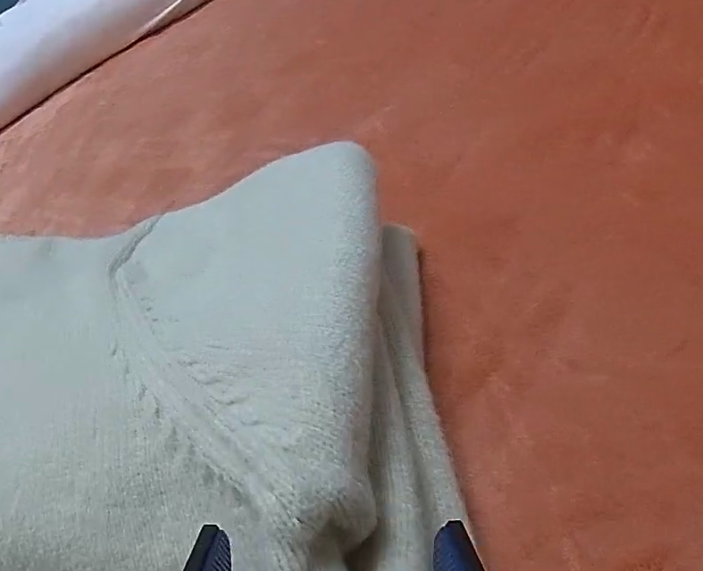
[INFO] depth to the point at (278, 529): 13.3cm.
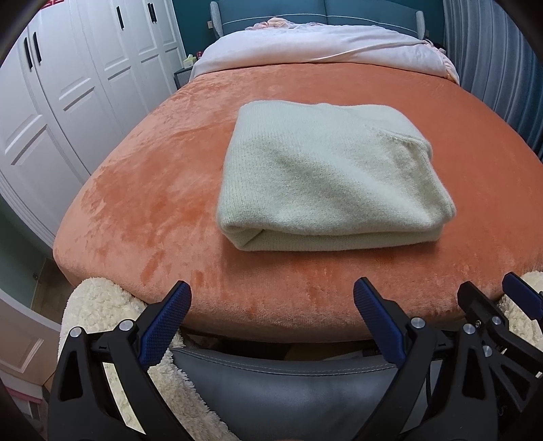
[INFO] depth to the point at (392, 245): 19.0cm.
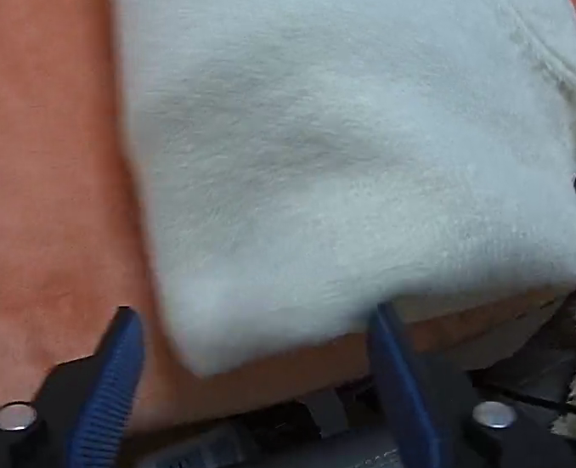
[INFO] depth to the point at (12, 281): 17.7cm.
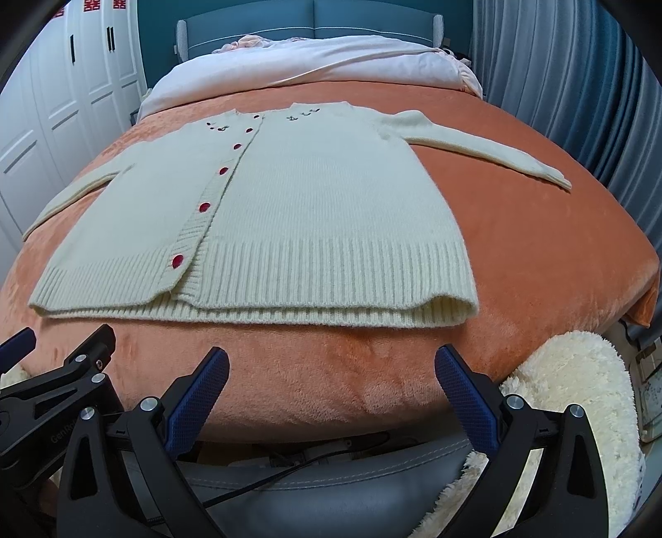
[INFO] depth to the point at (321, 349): 15.6cm.
